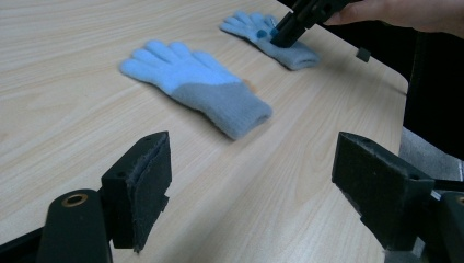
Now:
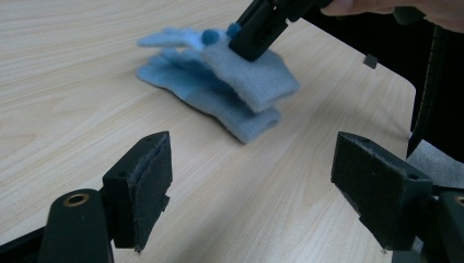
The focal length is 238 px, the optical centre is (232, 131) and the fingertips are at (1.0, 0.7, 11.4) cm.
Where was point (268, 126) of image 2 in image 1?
[259, 122]
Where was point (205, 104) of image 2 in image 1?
[192, 100]
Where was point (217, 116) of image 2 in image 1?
[205, 112]
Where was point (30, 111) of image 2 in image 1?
[1, 108]
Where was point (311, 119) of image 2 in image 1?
[303, 114]
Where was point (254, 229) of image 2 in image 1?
[244, 230]
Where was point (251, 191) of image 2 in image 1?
[240, 189]
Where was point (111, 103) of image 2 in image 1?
[91, 99]
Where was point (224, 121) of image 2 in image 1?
[213, 117]
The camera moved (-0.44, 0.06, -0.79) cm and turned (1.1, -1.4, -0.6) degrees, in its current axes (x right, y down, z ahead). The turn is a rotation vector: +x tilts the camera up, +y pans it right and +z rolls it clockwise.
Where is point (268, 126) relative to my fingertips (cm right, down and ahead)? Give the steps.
Same point in image 1: (259, 122)
Lens distortion: small
Corrected for the turn = (259, 122) rotated by (-1.1, 1.4, 0.6) degrees = (265, 127)
Shift in x = 265 − 268 = -3 px, too small to triangulate
Depth ≈ 21.0 cm
Right of the camera = (x − centre x) × depth / focal length = (268 − 232) × 21.0 / 238 = 3.2 cm
Down from the camera = (y − centre y) × depth / focal length = (126 − 131) × 21.0 / 238 = -0.4 cm
From the fingertips = (right, down, depth) − fingertips = (3.2, -0.4, 21.0) − (1.0, 0.7, 11.4) = (2.2, -1.1, 9.6) cm
Between the fingers? no
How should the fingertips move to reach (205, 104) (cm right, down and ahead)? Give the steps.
Same point in image 1: (192, 100)
Lens distortion: small
Corrected for the turn = (192, 100) rotated by (-1.1, 1.4, 0.6) degrees = (198, 104)
Shift in x = 198 − 205 = -7 px, too small to triangulate
Depth ≈ 19.6 cm
Right of the camera = (x − centre x) × depth / focal length = (205 − 232) × 19.6 / 238 = -2.2 cm
Down from the camera = (y − centre y) × depth / focal length = (104 − 131) × 19.6 / 238 = -2.2 cm
From the fingertips = (right, down, depth) − fingertips = (-2.2, -2.2, 19.6) − (1.0, 0.7, 11.4) = (-3.2, -2.9, 8.2) cm
Between the fingers? no
